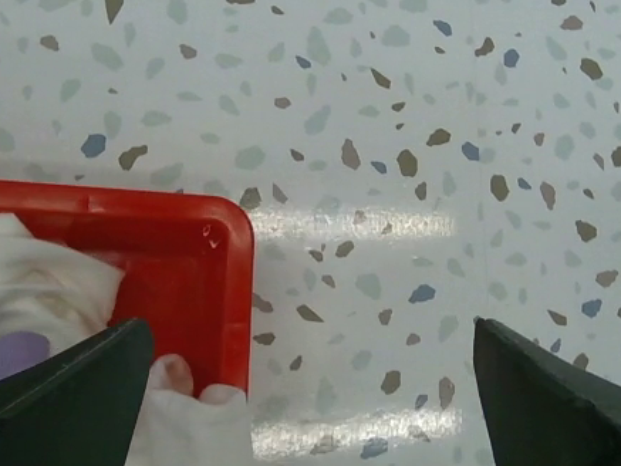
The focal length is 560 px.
The surface at (365,178) is less than 85 cm from camera, true? (Y/N) -> Y
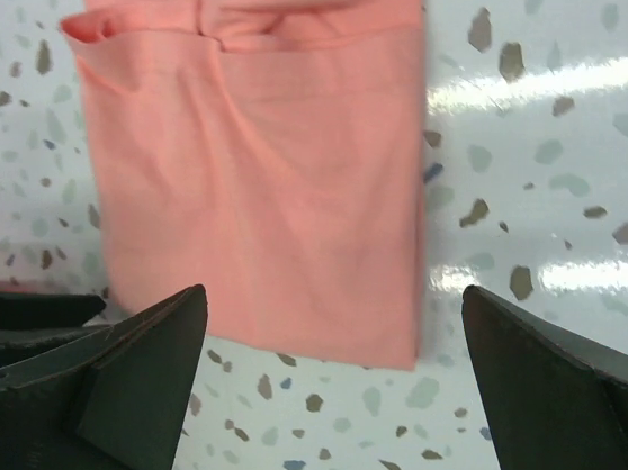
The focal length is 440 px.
The surface at (481,467) is less than 10 cm from camera, true? (Y/N) -> N
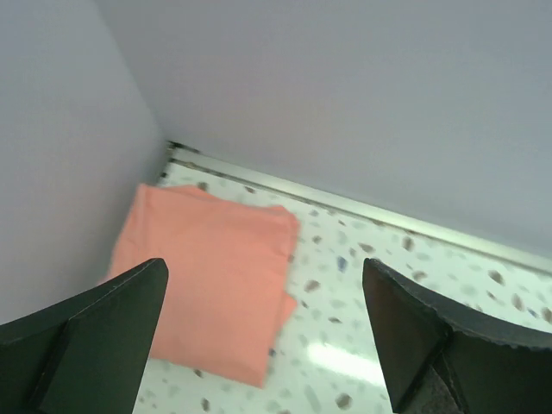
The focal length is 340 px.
The surface at (428,166) is less than 18 cm from camera, true? (Y/N) -> N
